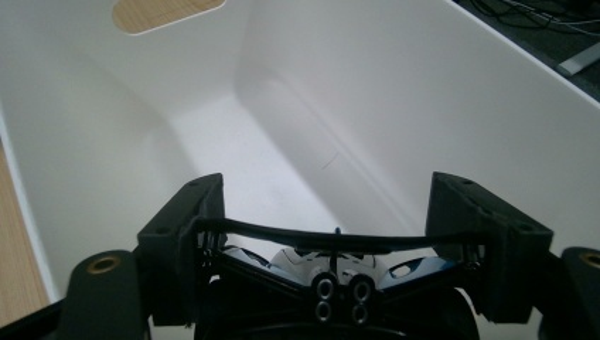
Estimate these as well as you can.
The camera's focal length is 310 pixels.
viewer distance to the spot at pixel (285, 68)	11.1in
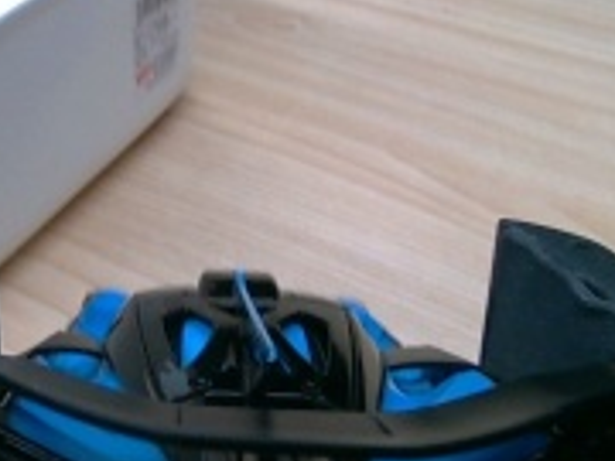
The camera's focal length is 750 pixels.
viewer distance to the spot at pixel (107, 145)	9.4in
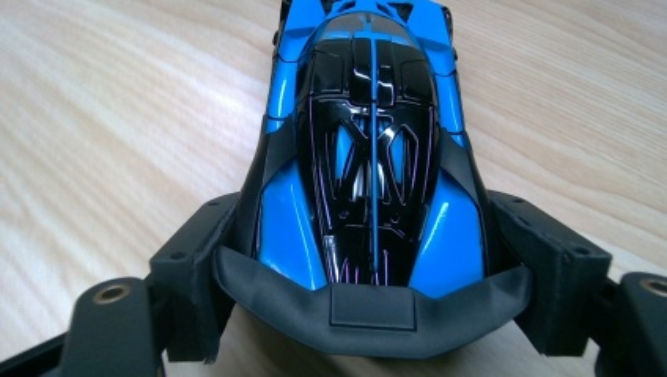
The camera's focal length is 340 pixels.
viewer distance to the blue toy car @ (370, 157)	3.0in
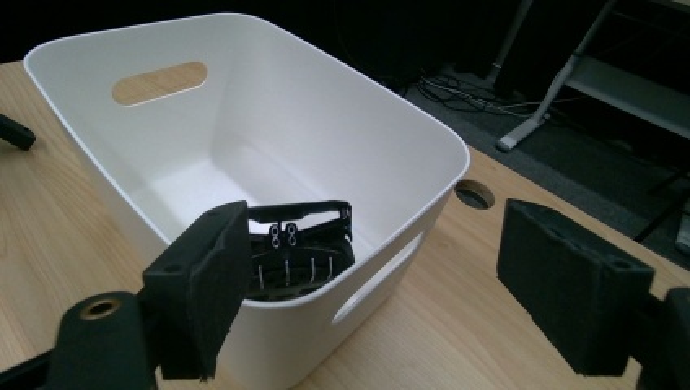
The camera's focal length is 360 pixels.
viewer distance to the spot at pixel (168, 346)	2.5in
